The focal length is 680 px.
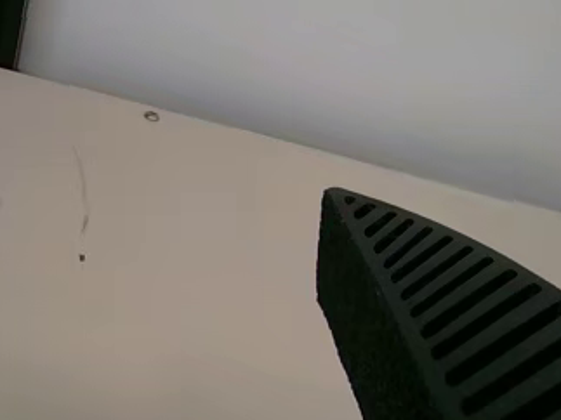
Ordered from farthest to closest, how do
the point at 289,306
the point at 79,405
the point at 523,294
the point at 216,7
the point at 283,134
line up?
the point at 283,134, the point at 216,7, the point at 289,306, the point at 79,405, the point at 523,294

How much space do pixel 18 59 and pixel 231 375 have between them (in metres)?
0.365

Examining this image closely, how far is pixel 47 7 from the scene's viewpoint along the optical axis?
22.71 inches

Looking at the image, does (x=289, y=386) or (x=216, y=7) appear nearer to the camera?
(x=289, y=386)

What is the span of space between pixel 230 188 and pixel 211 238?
72 mm

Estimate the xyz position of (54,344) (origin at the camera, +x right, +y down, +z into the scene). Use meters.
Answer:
(-0.122, 0.073, 0.354)

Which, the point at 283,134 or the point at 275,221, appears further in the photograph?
the point at 283,134

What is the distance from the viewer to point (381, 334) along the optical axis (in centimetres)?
10.5

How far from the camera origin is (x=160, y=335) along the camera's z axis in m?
0.389

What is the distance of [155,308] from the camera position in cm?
40.5

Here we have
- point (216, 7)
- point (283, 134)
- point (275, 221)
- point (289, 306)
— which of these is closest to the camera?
point (289, 306)

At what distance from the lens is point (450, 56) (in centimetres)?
66.8

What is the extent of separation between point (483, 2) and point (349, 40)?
12.3cm

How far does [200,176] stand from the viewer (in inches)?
21.22

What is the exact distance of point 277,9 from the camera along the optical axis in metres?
0.614

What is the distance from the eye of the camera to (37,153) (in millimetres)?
479

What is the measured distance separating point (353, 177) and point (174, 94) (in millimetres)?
186

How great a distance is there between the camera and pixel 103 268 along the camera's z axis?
1.358 feet

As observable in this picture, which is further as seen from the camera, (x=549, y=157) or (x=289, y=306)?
(x=549, y=157)

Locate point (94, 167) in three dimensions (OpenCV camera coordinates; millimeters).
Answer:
(-139, -32, 493)

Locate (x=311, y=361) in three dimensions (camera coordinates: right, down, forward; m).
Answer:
(0.018, 0.093, 0.423)

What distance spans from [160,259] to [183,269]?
1.6 centimetres

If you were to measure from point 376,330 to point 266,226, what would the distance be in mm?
413
